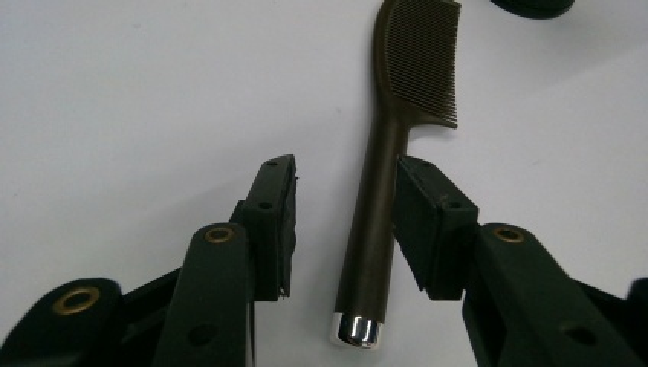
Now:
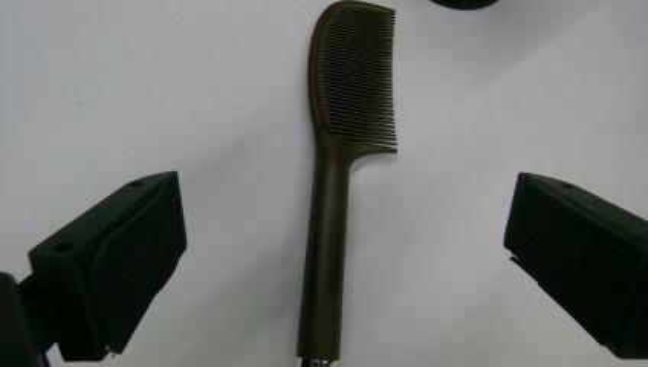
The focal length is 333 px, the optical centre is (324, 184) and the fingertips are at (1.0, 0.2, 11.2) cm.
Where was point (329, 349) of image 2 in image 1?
[373, 308]
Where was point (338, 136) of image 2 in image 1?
[400, 99]
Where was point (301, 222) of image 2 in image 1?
[351, 178]
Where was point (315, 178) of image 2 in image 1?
[373, 132]
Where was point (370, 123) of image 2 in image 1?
[432, 95]
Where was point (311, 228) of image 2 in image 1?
[363, 182]
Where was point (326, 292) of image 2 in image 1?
[376, 246]
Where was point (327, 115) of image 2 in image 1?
[390, 79]
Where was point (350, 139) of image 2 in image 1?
[412, 105]
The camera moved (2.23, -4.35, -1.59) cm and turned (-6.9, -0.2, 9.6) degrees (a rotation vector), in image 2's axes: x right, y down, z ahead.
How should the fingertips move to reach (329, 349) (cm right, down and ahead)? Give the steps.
Same point in image 1: (373, 308)
Lens distortion: small
With the camera's turn undone = (373, 308) rotated by (6.9, 0.2, -9.6) degrees = (389, 255)
Parallax in y = 255 − 349 = -94 px
Pixels from centre = 255 − 184 = 71 px
Depth = (focal length × move down − pixels from centre × move ahead) / parallax = (333 × (-4.35) − 71 × (-1.59)) / (-94) = (-1448.55 − (-112.89)) / (-94) = -1335.66 / (-94) = 14.2 cm
Right of the camera = (x − centre x) × depth / focal length = (329 − 324) × 14.2 / 333 = 0.2 cm
Down from the camera = (y − centre y) × depth / focal length = (349 − 184) × 14.2 / 333 = 7.0 cm
From the fingertips = (right, down, depth) − fingertips = (0.2, 7.0, 14.2) − (1.0, 0.2, 11.2) = (-0.8, 6.8, 3.0) cm
Would closing now pinch that exact spot? no
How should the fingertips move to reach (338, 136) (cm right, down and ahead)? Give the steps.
Same point in image 1: (400, 99)
Lens distortion: small
With the camera's turn undone = (400, 99) rotated by (6.9, 0.2, -9.6) degrees = (385, 42)
Parallax in y = 42 − 136 = -94 px
Pixels from centre = 42 − 184 = -142 px
Depth = (focal length × move down − pixels from centre × move ahead) / parallax = (333 × (-4.35) − (-142) × (-1.59)) / (-94) = (-1448.55 − 225.78) / (-94) = -1674.33 / (-94) = 17.8 cm
Right of the camera = (x − centre x) × depth / focal length = (338 − 324) × 17.8 / 333 = 0.7 cm
Down from the camera = (y − centre y) × depth / focal length = (136 − 184) × 17.8 / 333 = -2.6 cm
From the fingertips = (right, down, depth) − fingertips = (0.7, -2.6, 17.8) − (1.0, 0.2, 11.2) = (-0.3, -2.8, 6.6) cm
Would closing now pinch that exact spot? no
